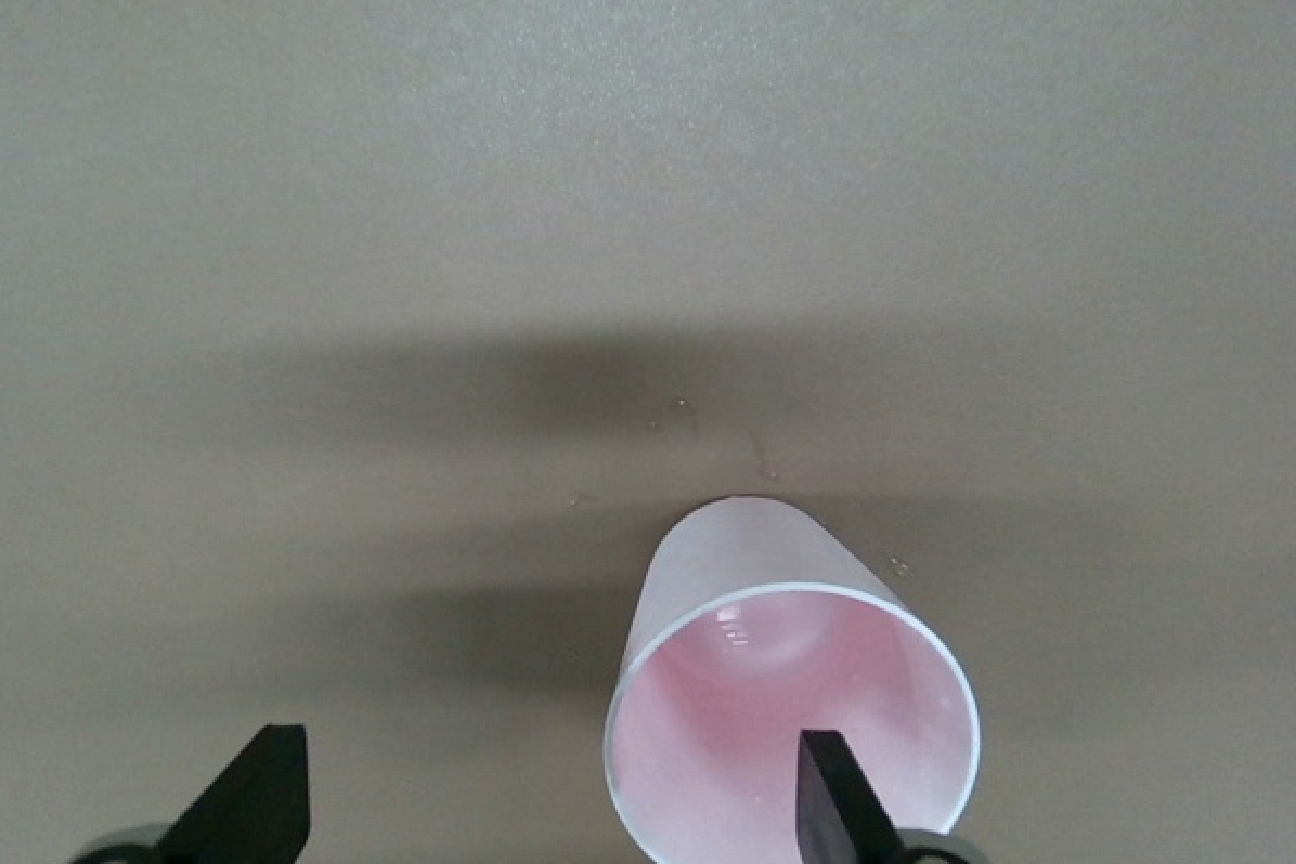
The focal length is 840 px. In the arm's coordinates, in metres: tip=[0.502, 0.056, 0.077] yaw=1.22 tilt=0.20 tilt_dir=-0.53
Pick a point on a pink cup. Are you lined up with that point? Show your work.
Pink cup: pixel (768, 637)
Going straight down, the gripper lands at: (583, 564)
Gap right in the image ≈ 0.053 m
Gap up in the image ≈ -0.020 m
Image right, in the arm's axes = (cos(yaw), sin(yaw)) = (cos(1.22), sin(1.22)) = (0.344, 0.939)
Image up, in the arm's axes = (-sin(yaw), cos(yaw)) = (-0.939, 0.344)
Move = gap right * image right + gap up * image up = 0.053 * (0.344, 0.939) + (-0.020) * (-0.939, 0.344) = (0.037, 0.043) m
New position = tip + move = (0.502, 0.056) + (0.037, 0.043) = (0.539, 0.099) m
Distance to move = sqrt(0.037^2 + 0.043^2) = 0.057 m
Lined up (within 0.02 m)? 0.057 >= 0.02, so no
